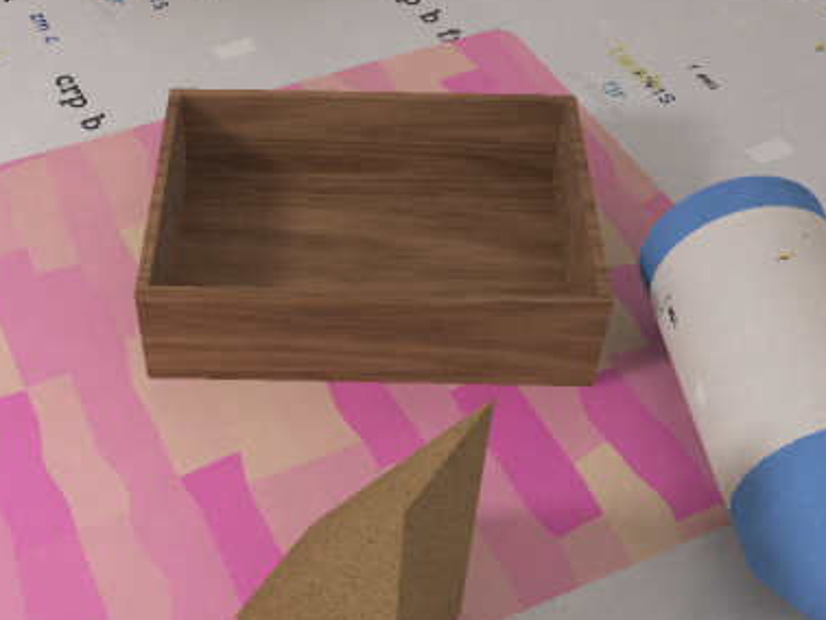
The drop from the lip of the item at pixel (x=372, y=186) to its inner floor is 4 centimetres.
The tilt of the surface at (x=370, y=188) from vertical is 90 deg.
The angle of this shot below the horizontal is 47 deg.
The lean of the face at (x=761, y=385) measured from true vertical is 46 deg.
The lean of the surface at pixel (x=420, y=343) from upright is 0 deg.
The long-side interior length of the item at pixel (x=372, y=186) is 15 centimetres.
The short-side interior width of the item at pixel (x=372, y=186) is 10 centimetres.
